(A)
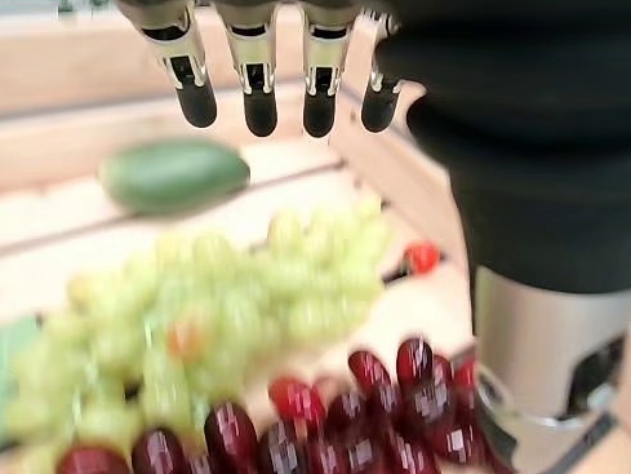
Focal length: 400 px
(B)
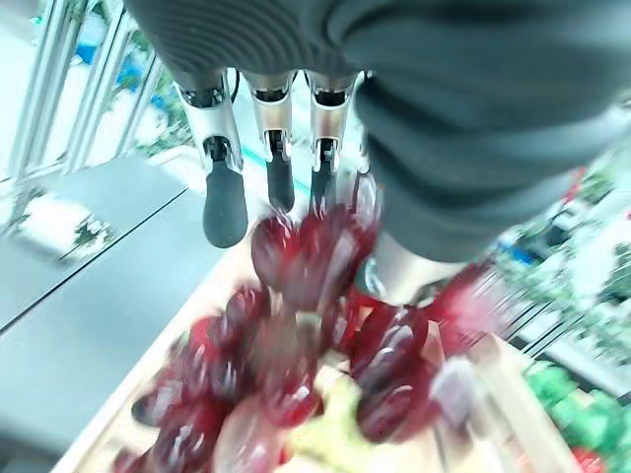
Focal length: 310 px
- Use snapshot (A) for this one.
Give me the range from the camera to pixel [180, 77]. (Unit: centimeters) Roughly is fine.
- Roughly 14cm.
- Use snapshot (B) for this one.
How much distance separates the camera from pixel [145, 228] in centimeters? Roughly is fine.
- Roughly 72cm.
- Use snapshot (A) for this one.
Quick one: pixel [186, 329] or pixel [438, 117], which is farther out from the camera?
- Pixel [186, 329].
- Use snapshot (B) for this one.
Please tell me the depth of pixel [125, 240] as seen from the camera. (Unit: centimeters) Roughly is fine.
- Roughly 66cm.
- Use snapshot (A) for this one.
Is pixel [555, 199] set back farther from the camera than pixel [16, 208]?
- No.
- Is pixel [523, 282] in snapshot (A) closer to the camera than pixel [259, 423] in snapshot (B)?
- Yes.
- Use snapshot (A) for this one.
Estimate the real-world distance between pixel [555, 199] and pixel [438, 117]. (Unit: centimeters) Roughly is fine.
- Roughly 2cm.
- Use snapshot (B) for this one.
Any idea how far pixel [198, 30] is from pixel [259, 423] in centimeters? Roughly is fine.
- Roughly 15cm.
